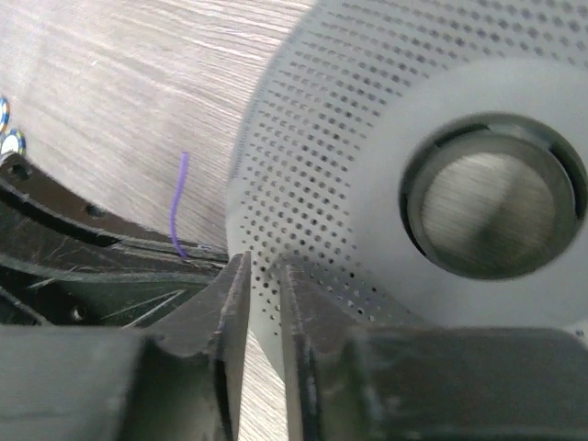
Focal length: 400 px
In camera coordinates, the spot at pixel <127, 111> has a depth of 29.5 centimeters.
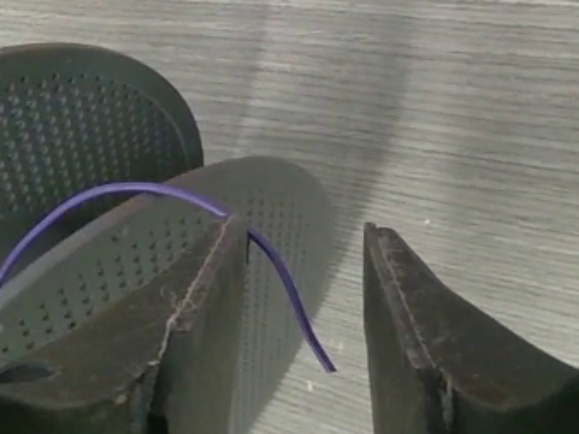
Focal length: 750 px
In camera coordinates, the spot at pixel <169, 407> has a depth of 7.8 centimeters.
